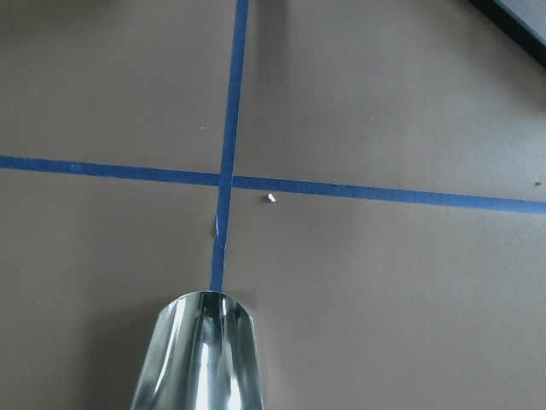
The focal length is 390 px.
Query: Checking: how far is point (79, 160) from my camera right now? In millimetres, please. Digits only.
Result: 319
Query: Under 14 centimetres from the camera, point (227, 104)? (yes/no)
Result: no
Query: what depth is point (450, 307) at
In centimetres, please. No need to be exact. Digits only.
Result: 33
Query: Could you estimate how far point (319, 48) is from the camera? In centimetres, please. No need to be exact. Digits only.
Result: 33
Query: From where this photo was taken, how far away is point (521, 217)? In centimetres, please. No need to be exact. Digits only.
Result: 33
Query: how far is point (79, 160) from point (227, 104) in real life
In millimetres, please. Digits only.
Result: 128
